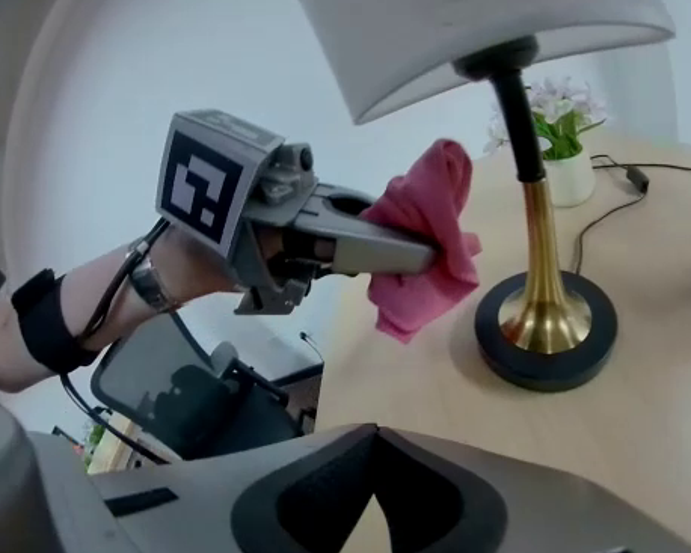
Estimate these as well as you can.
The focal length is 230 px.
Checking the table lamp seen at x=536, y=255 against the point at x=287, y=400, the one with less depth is the table lamp seen at x=536, y=255.
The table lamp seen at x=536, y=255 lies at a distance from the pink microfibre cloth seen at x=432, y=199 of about 7.8 cm.
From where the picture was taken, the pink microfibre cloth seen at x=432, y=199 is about 14.1 cm away.
